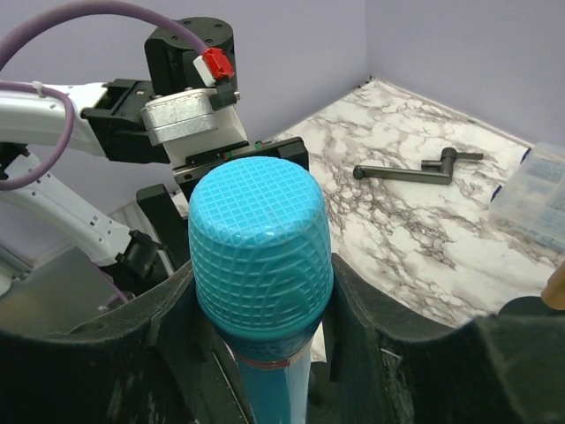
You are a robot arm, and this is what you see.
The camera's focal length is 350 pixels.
Question: which is deeper the surface at (315,134) or the surface at (476,71)
Answer: the surface at (315,134)

Question: which is deeper the surface at (181,375) or the surface at (61,188)
Answer: the surface at (61,188)

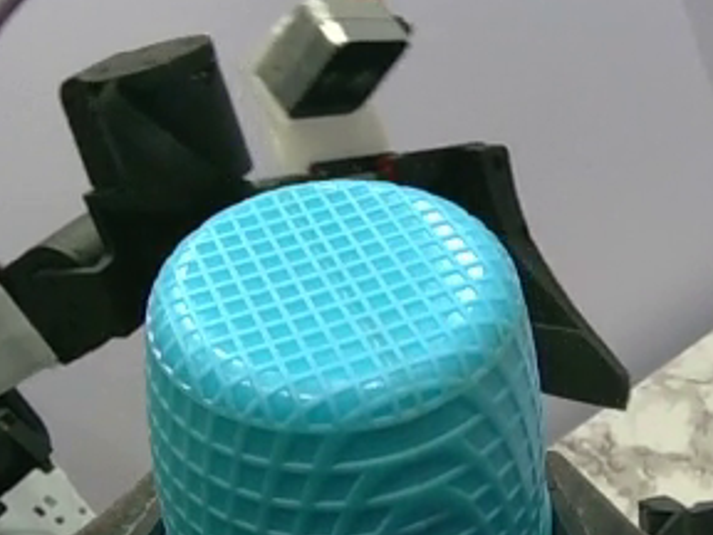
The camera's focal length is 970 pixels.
Question: which is deeper the surface at (573,206) or the surface at (380,335)
Answer: the surface at (573,206)

Question: which is deeper the surface at (139,422) or the surface at (107,154)
Answer: the surface at (139,422)

